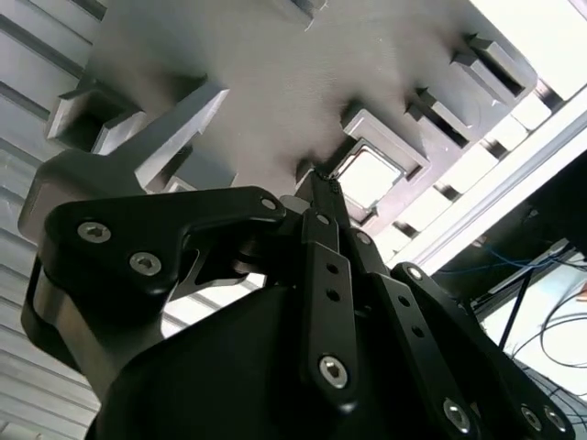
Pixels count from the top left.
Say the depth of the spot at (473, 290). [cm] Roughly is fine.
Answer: 129 centimeters.
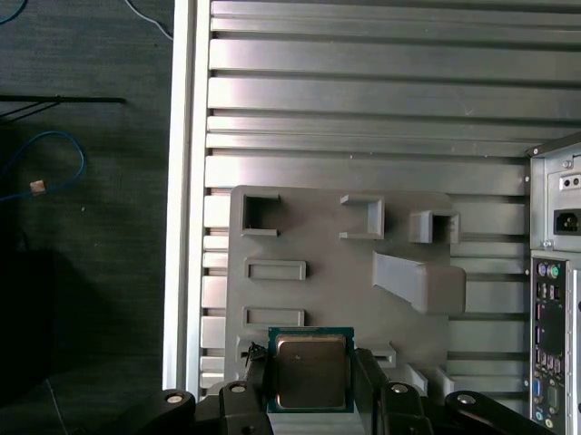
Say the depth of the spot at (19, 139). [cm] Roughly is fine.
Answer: 120 centimeters.
